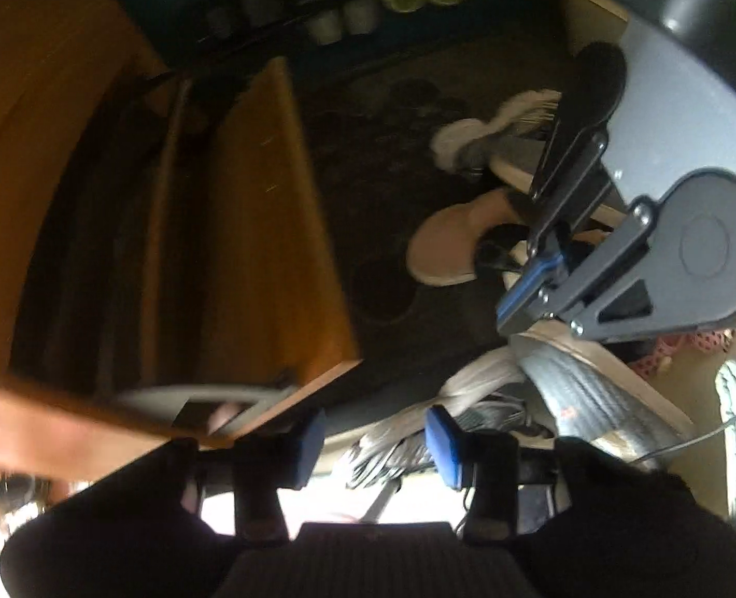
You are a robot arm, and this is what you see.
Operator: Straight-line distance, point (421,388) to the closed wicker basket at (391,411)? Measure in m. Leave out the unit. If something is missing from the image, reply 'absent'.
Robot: absent
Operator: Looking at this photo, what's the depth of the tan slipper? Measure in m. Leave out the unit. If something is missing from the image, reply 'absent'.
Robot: 0.498
